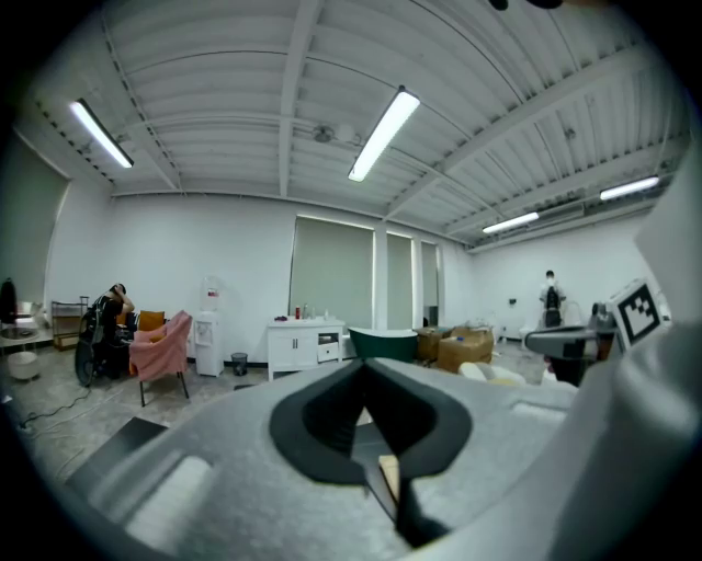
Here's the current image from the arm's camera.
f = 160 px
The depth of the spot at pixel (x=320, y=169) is 1.99 meters.
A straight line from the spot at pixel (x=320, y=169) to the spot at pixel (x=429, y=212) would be 2.17 meters long.
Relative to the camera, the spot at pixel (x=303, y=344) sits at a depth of 1.91 meters.
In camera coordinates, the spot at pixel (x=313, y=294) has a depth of 2.59 meters.
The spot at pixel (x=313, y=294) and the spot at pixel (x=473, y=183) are 3.04 meters apart.
